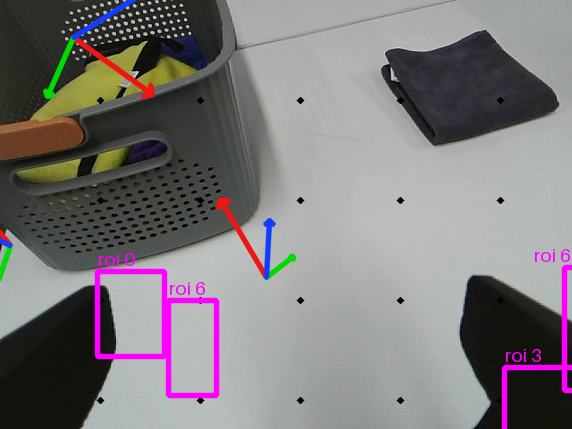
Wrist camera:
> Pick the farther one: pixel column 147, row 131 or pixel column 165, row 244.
pixel column 165, row 244
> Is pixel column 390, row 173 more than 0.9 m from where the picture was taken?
no
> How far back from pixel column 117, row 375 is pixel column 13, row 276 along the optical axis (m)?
0.079 m
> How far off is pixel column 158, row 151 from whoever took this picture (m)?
0.400 m
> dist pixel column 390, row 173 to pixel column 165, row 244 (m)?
0.244 m
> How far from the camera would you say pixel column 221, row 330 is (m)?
0.380 m
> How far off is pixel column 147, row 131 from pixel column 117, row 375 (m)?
0.204 m
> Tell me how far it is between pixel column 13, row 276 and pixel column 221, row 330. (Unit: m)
0.227 m
